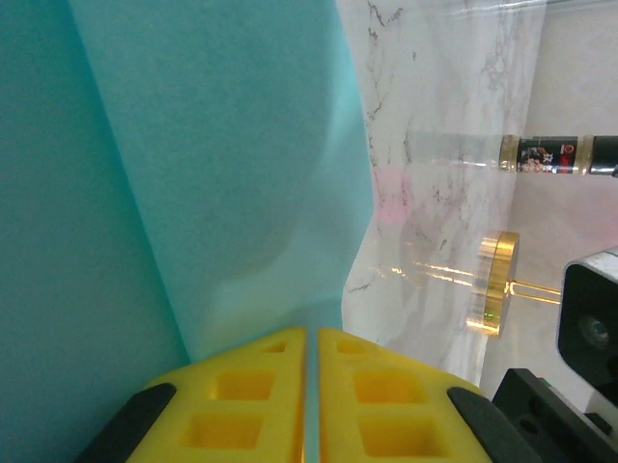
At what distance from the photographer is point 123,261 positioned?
6.0 centimetres

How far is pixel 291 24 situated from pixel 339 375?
2.97 inches

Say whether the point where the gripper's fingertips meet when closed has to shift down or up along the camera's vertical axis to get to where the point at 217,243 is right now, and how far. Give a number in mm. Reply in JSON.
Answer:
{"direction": "up", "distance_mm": 27}

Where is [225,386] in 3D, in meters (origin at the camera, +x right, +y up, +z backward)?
(-0.015, -0.029, -0.070)

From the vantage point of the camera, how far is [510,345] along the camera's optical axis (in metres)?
0.63

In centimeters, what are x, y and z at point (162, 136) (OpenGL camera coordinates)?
(-2.5, 1.6, -6.5)

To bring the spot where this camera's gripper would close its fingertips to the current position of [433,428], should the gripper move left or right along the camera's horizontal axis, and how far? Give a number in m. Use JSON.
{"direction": "right", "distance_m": 0.018}

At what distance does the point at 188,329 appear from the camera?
76mm

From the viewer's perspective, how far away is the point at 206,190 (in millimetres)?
74

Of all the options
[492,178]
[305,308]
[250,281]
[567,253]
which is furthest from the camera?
[567,253]

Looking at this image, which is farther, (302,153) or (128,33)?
(302,153)

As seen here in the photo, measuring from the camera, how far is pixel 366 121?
0.12 metres

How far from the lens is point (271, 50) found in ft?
0.27

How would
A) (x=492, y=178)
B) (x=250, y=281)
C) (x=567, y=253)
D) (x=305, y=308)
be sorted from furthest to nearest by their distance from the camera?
(x=567, y=253) > (x=492, y=178) > (x=305, y=308) > (x=250, y=281)

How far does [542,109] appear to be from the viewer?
618mm

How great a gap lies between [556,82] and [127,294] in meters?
0.74

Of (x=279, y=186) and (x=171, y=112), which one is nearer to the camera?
(x=171, y=112)

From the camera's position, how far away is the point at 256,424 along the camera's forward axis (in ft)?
0.18

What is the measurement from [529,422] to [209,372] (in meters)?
0.12

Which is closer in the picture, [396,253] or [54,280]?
[54,280]

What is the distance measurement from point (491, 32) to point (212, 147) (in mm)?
274

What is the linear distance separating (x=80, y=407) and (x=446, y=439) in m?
0.06

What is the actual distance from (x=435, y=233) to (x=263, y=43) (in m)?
0.17

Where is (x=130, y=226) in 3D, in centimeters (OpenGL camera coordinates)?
(-2.9, 0.1, -6.1)

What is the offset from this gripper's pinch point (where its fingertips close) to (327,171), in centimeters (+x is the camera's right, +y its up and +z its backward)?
(0.5, 4.6, -1.3)

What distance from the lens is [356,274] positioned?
136mm

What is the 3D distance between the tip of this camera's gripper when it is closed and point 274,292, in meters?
0.02
